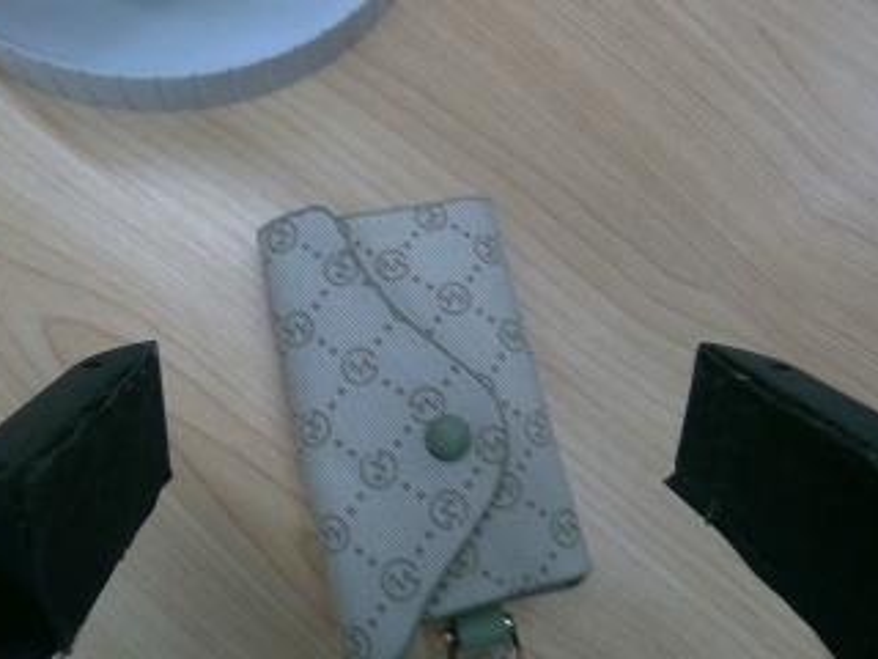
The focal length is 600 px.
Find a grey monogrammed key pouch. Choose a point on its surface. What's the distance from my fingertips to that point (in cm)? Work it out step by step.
Where the fingertips would meet: at (416, 363), depth ≈ 11.2 cm
Grey monogrammed key pouch: at (448, 531), depth ≈ 13.2 cm
Ahead = object depth - fingertip depth = 13.2 - 11.2 = 2.0 cm
Right of the fingertips ≈ 0.9 cm
Down from the fingertips ≈ 3.8 cm
Straight-line distance = √(ahead² + right² + down²) = √(2.0² + 0.9² + 3.8²) = 4.4 cm
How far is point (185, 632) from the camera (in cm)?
14.7
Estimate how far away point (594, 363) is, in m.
0.17
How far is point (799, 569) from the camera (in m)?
0.07
